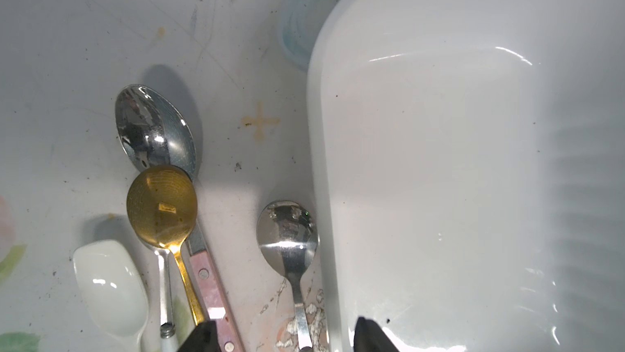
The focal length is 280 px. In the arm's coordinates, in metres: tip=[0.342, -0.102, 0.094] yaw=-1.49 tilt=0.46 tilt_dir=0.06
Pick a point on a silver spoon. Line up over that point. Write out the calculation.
Silver spoon: pixel (287, 237)
Where the gripper would land: (286, 254)
Offset right in the image ≈ 0.000 m
Offset up in the image ≈ 0.010 m
Image right, in the arm's axes = (cos(yaw), sin(yaw)) = (cos(-1.49), sin(-1.49)) = (0.081, -0.997)
Image up, in the arm's axes = (-sin(yaw), cos(yaw)) = (0.997, 0.081)
Move = offset right · image right + offset up · image up = 0.000 · (0.081, -0.997) + 0.010 · (0.997, 0.081) = (0.010, 0.001) m
New position = tip + move = (0.342, -0.102) + (0.010, 0.001) = (0.352, -0.101) m
Distance to move = √(0.010² + 0.001²) = 0.010 m
Lined up to begin with (within 0.02 m)? 0.010 < 0.02, so yes
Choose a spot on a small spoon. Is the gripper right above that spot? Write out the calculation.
Small spoon: pixel (107, 275)
Where the gripper would land: (286, 254)
Offset right in the image ≈ -0.108 m
Offset up in the image ≈ -0.012 m
Image right, in the arm's axes = (cos(yaw), sin(yaw)) = (cos(-1.49), sin(-1.49)) = (0.081, -0.997)
Image up, in the arm's axes = (-sin(yaw), cos(yaw)) = (0.997, 0.081)
Move = offset right · image right + offset up · image up = -0.108 · (0.081, -0.997) + (-0.012) · (0.997, 0.081) = (-0.021, 0.107) m
New position = tip + move = (0.342, -0.102) + (-0.021, 0.107) = (0.321, 0.005) m
Distance to move = √((-0.021)² + 0.107²) = 0.109 m
Lined up (within 0.02 m)? 0.109 ≥ 0.02, so no
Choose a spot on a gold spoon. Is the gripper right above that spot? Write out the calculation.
Gold spoon: pixel (161, 194)
Where the gripper would land: (286, 254)
Offset right in the image ≈ -0.074 m
Offset up in the image ≈ 0.033 m
Image right, in the arm's axes = (cos(yaw), sin(yaw)) = (cos(-1.49), sin(-1.49)) = (0.081, -0.997)
Image up, in the arm's axes = (-sin(yaw), cos(yaw)) = (0.997, 0.081)
Move = offset right · image right + offset up · image up = -0.074 · (0.081, -0.997) + 0.033 · (0.997, 0.081) = (0.027, 0.076) m
New position = tip + move = (0.342, -0.102) + (0.027, 0.076) = (0.369, -0.026) m
Distance to move = √(0.027² + 0.076²) = 0.081 m
Lined up (within 0.02 m)? 0.081 ≥ 0.02, so no
